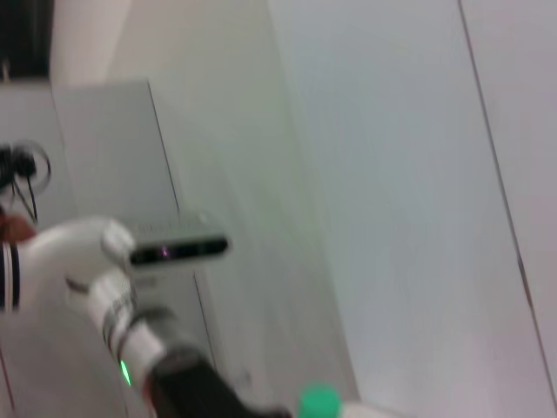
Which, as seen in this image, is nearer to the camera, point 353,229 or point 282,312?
point 353,229

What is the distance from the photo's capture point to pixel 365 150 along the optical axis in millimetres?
733

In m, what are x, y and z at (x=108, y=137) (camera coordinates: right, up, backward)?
(-0.559, 0.232, -1.683)

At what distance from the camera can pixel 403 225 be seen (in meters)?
0.701

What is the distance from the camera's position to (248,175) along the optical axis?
1.198m

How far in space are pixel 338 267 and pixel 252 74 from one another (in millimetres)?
435

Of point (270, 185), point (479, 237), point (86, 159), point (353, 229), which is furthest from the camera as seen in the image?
point (86, 159)

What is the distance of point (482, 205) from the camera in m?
0.566

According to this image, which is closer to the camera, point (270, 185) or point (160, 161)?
point (270, 185)

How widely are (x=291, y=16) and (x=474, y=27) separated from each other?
14.56 inches

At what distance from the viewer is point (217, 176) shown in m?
1.373

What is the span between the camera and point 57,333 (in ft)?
5.308

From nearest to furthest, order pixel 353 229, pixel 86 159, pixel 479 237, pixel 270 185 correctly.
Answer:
pixel 479 237 → pixel 353 229 → pixel 270 185 → pixel 86 159

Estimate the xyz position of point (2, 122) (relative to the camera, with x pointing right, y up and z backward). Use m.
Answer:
(-0.831, 0.259, -1.567)

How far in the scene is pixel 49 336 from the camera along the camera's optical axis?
63.41 inches

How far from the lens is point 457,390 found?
0.696 metres

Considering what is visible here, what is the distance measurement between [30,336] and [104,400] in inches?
11.78

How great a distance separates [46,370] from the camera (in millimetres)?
1605

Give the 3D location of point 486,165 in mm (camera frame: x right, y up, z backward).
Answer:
(209, 46, -549)

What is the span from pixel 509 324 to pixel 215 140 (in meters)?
0.904

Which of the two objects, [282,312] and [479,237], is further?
[282,312]

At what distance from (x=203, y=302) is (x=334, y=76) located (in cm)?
113.8

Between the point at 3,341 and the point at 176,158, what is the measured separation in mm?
742
